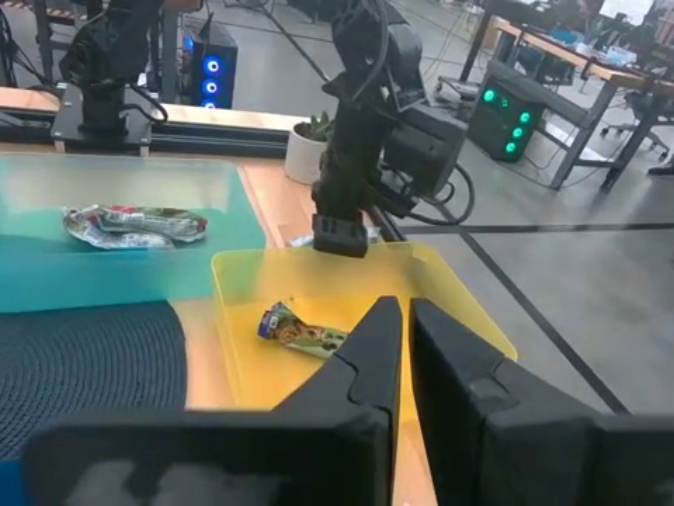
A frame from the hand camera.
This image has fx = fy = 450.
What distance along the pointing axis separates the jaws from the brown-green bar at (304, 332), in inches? approx. 11.3 in
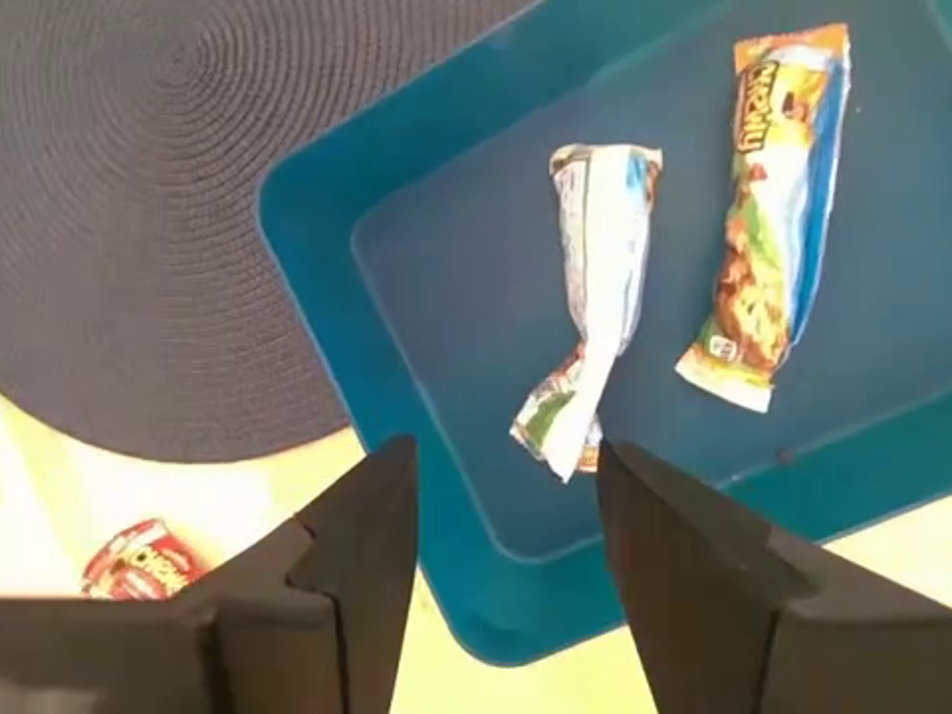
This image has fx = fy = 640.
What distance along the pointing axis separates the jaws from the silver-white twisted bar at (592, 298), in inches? approx. 4.9 in
